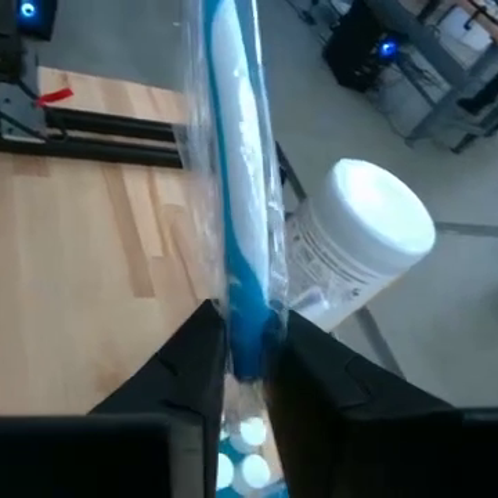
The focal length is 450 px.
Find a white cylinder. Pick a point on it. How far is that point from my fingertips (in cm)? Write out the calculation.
Where the fingertips would meet: pixel (249, 322), depth ≈ 10.9 cm
White cylinder: pixel (360, 227), depth ≈ 34.9 cm
Ahead = object depth − fingertip depth = 34.9 − 10.9 = 24.0 cm
Right of the fingertips ≈ 10.9 cm
Down from the fingertips ≈ -3.3 cm
Total distance = √(ahead² + right² + down²) = √(24.0² + 10.9² + (-3.3)²) = 26.6 cm
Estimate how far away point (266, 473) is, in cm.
31.2
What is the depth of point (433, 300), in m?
2.157
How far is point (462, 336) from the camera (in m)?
2.075
